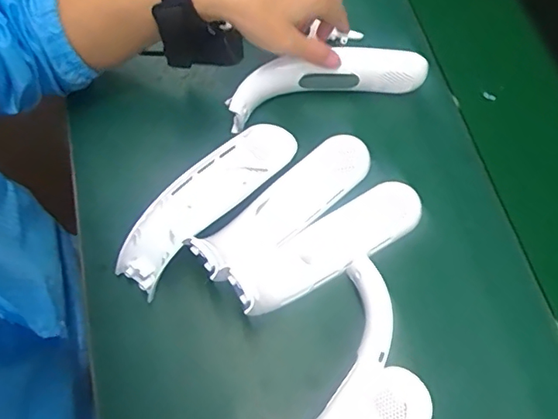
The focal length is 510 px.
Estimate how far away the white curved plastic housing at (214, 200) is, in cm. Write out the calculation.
Opposite edges: (277, 125), (126, 277)
Physical span ≈ 19.4 cm
Span in the image = √((277 - 126)² + (277 - 125)²) = 214 px
Depth = focal length × physical span / span in the image = 510 × 19.4 / 214 = 46.2 cm
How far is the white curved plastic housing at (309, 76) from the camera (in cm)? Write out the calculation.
Opposite edges: (224, 104), (423, 56)
Physical span ≈ 19.9 cm
Span in the image = √((423 - 224)² + (104 - 56)²) = 205 px
Depth = focal length × physical span / span in the image = 510 × 19.9 / 205 = 49.5 cm
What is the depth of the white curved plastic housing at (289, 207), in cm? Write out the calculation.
Opposite edges: (204, 265), (366, 146)
Physical span ≈ 18.5 cm
Span in the image = √((366 - 204)² + (265 - 146)²) = 201 px
Depth = focal length × physical span / span in the image = 510 × 18.5 / 201 = 46.9 cm
